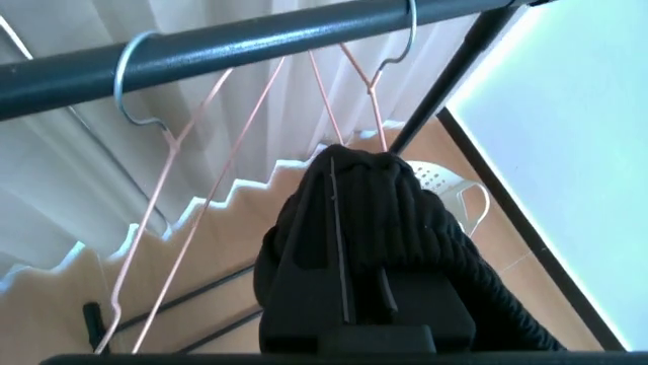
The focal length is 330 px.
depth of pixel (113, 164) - 0.79 meters.
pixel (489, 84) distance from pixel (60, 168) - 1.59 meters.
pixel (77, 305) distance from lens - 1.13 meters.
